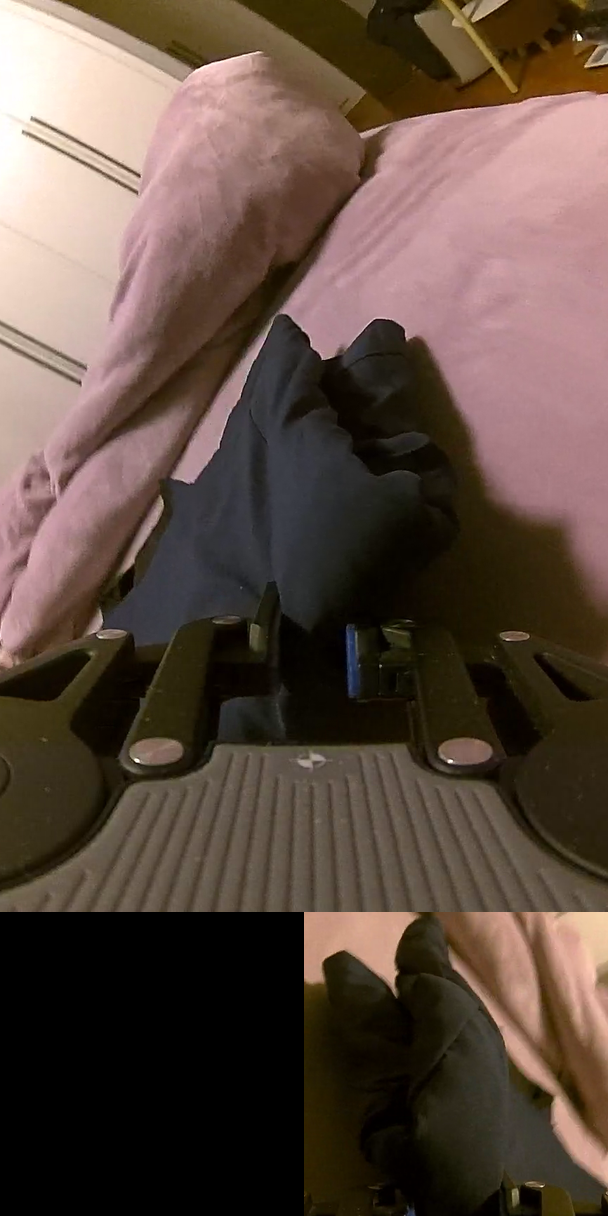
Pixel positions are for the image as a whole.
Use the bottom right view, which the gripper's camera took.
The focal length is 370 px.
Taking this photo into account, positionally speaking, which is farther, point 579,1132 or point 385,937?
point 579,1132

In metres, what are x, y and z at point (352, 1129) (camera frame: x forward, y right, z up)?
(0.274, -0.078, -0.049)

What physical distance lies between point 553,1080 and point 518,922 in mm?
328

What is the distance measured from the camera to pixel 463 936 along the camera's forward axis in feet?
2.026

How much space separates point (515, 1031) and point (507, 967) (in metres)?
0.128

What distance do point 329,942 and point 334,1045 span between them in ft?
0.430

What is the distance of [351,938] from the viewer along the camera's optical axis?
1.309 feet

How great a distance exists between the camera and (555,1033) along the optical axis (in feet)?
2.436

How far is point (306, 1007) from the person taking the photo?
29.3 cm

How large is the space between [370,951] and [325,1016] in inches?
5.70

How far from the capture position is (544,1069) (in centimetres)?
74.6

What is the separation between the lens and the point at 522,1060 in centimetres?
66.7

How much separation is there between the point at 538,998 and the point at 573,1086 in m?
0.229

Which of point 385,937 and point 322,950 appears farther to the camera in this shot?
point 385,937

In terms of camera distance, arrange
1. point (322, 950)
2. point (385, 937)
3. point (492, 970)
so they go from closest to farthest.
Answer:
point (322, 950) < point (385, 937) < point (492, 970)

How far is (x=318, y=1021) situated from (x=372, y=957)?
0.151 meters

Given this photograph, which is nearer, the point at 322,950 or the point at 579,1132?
the point at 322,950

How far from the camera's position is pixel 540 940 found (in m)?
0.672

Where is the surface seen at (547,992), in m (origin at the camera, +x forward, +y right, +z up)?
(0.703, 0.178, 0.140)

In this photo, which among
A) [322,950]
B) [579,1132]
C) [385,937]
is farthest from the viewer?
[579,1132]

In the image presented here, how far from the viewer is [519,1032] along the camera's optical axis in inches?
28.35

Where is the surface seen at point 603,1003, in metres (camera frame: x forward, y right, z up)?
(0.773, 0.325, 0.135)

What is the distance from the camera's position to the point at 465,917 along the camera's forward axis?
1.954 ft
